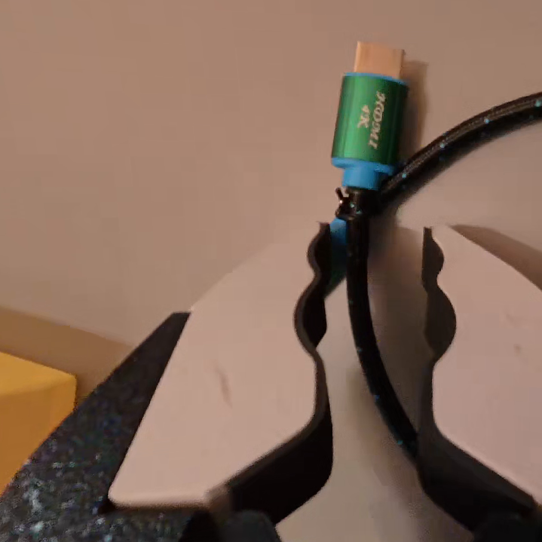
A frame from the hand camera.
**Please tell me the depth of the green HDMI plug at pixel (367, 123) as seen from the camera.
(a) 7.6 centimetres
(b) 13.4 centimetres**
b

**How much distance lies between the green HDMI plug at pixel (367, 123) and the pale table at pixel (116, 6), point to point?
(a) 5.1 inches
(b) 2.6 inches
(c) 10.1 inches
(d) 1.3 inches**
a

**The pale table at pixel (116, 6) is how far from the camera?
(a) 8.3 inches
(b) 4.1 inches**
a

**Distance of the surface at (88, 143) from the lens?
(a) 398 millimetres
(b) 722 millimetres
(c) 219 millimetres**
c

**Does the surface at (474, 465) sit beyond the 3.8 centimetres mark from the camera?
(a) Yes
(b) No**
a

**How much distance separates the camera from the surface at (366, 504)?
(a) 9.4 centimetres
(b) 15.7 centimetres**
b

